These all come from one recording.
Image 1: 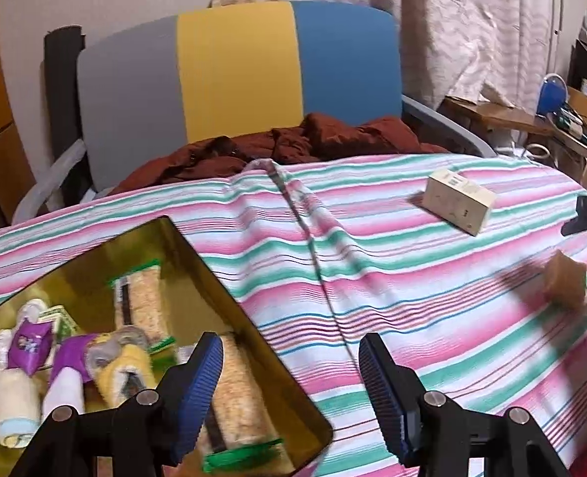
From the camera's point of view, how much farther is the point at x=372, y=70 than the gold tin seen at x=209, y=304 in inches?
25 inches
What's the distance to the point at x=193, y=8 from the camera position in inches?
34 inches
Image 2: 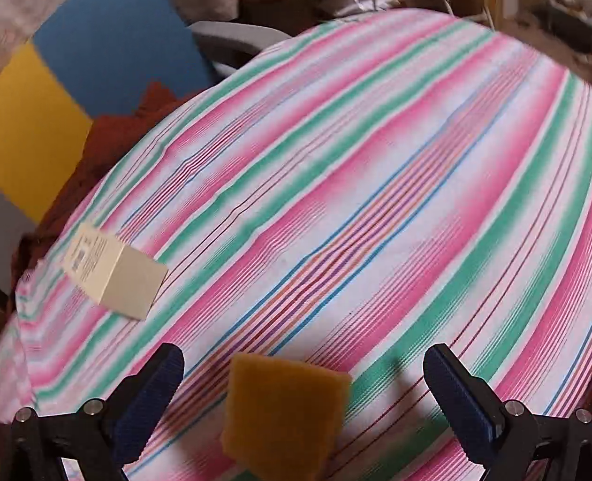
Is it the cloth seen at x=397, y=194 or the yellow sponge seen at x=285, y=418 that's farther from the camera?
The cloth
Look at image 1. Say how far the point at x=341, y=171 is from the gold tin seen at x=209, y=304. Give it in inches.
12 inches
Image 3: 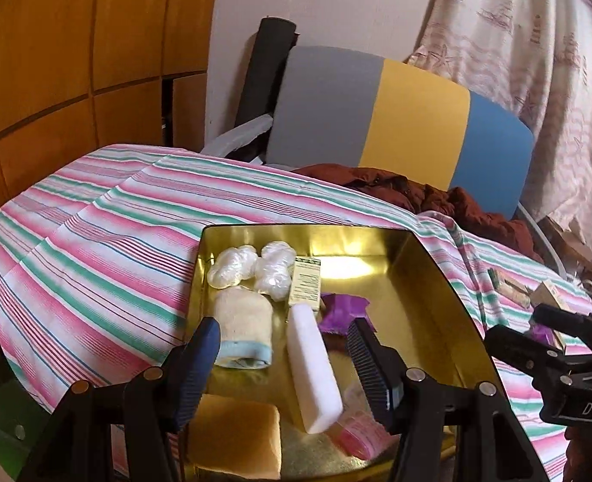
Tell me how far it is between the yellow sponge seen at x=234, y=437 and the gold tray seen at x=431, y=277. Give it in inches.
11 inches
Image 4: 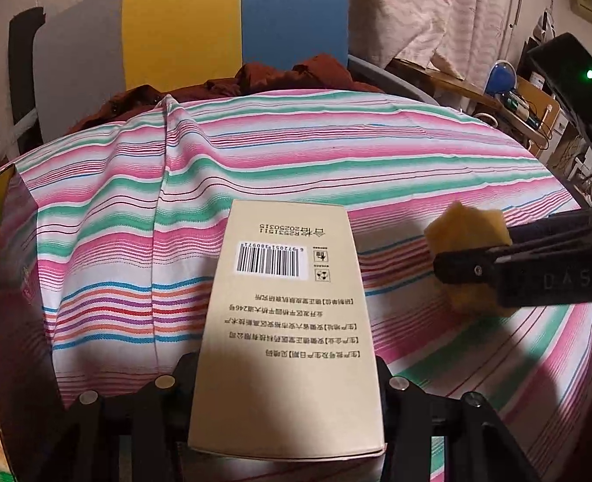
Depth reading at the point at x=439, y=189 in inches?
10 inches
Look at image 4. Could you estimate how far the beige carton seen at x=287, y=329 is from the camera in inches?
3 inches
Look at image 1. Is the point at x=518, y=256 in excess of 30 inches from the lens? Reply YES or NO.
NO
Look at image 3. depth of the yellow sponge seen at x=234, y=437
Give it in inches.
5 inches
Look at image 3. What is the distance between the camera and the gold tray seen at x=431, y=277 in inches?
12 inches
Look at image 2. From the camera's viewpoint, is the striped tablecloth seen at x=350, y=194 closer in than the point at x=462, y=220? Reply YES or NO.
NO
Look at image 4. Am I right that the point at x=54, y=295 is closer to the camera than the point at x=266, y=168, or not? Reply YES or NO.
YES
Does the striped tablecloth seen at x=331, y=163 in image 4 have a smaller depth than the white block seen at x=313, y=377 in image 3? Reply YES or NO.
NO
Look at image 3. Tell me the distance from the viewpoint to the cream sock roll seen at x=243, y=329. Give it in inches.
8 inches
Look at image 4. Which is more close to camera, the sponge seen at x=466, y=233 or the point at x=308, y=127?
The sponge seen at x=466, y=233
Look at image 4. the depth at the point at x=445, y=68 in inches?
36 inches
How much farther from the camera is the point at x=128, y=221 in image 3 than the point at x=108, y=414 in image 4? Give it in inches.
12 inches
